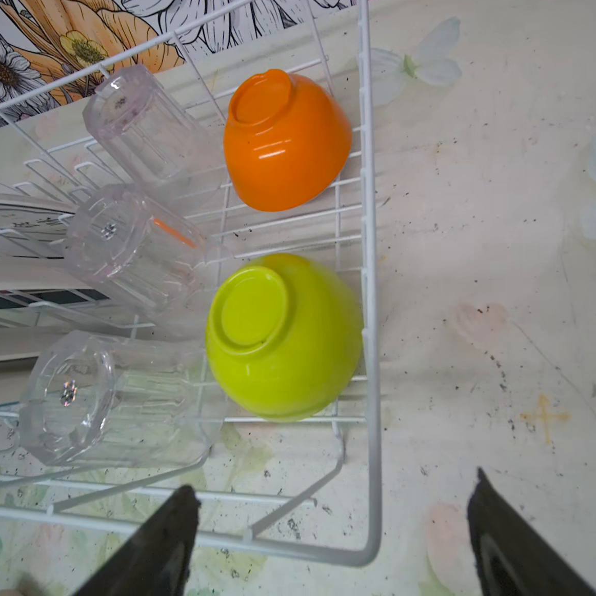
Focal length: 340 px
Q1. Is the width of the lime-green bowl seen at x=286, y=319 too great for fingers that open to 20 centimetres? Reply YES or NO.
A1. NO.

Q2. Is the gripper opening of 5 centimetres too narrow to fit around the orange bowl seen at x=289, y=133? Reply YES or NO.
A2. YES.

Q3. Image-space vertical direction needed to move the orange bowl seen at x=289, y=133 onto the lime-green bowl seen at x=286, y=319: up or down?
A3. Down.

